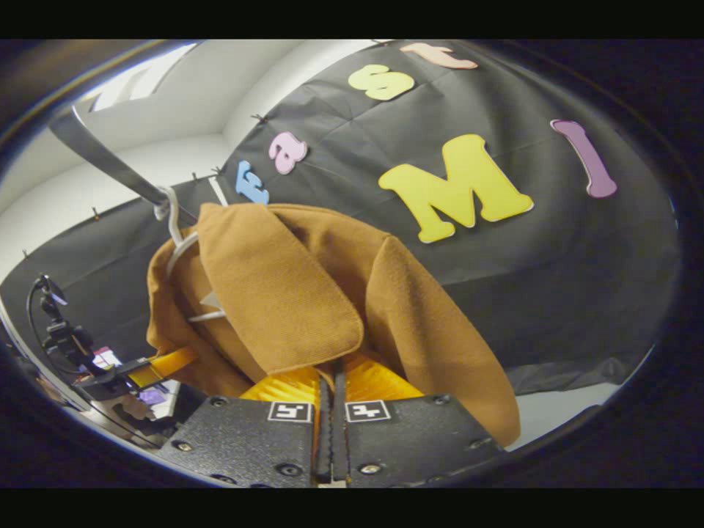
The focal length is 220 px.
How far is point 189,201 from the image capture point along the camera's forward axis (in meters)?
0.879

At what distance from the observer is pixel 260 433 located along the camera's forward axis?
45 mm

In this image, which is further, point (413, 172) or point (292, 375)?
point (413, 172)

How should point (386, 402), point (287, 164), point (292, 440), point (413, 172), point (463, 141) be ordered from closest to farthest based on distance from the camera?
point (292, 440)
point (386, 402)
point (463, 141)
point (413, 172)
point (287, 164)

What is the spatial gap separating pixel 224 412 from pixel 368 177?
28.69 inches

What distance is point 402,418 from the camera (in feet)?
0.188

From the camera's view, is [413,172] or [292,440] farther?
[413,172]

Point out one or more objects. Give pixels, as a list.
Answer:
- pale floor [555,418]

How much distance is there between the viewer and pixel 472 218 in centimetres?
54.1

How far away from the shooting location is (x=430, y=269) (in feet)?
2.398

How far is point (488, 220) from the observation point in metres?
0.517

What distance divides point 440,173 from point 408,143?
0.133m

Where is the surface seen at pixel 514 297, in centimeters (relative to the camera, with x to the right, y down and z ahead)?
(55.0, 10.6, 56.8)

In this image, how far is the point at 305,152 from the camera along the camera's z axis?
0.721 meters

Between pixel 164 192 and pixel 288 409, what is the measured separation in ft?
0.798

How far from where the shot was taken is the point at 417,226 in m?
0.675

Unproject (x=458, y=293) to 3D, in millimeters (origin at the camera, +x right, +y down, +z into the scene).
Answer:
(380, 109, 709)
